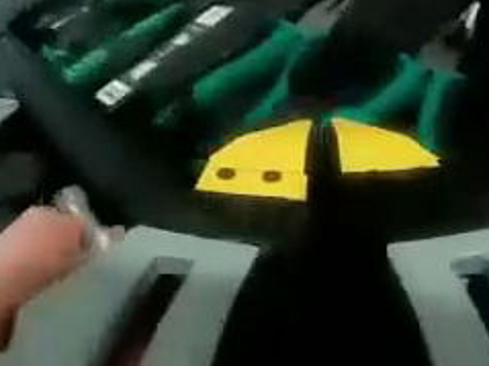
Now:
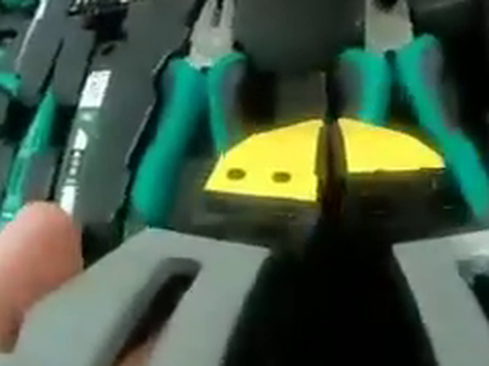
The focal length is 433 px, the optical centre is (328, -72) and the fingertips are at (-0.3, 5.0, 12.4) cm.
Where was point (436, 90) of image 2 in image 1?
[442, 111]
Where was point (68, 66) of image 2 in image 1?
out of view
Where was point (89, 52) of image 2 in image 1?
out of view
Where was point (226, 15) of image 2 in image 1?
[339, 9]
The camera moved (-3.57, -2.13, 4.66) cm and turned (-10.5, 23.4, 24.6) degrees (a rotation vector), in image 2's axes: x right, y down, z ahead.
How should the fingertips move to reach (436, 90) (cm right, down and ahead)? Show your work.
Same point in image 1: (442, 111)
Lens distortion: too large to triangulate
Depth ≈ 12.9 cm
Right of the camera ≈ 3.5 cm
Down from the camera ≈ 5.2 cm
Offset = (right, down, depth) - fingertips = (3.5, 5.2, 12.9) - (-0.3, 5.0, 12.4) = (3.8, 0.2, 0.5) cm
Would closing now pinch that exact spot? maybe
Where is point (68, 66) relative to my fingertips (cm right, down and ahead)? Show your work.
Same point in image 1: out of view, so can't triangulate
Depth ≈ 20.2 cm
Right of the camera ≈ -14.6 cm
Down from the camera ≈ 7.8 cm
Offset = (right, down, depth) - fingertips = (-14.6, 7.8, 20.2) - (-0.3, 5.0, 12.4) = (-14.3, 2.8, 7.8) cm
Would closing now pinch that exact spot? no
